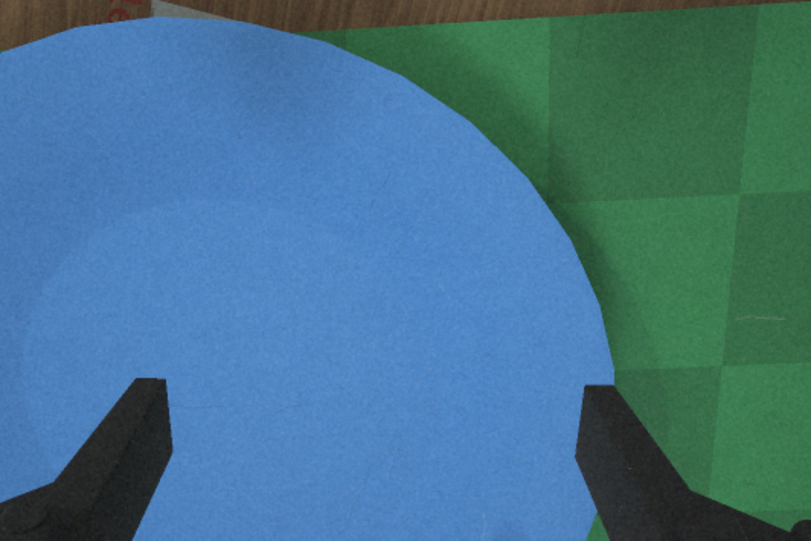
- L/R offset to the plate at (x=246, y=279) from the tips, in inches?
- Looks like 1.5 inches to the left.
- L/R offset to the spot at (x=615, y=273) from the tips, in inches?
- Looks like 2.7 inches to the right.
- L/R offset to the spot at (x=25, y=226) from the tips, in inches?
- Looks like 3.9 inches to the left.
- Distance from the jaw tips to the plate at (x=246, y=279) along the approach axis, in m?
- 0.087 metres.
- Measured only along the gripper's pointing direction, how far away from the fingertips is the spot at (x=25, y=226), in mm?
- 85 millimetres from the fingertips.
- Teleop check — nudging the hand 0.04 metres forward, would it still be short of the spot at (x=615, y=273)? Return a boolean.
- True
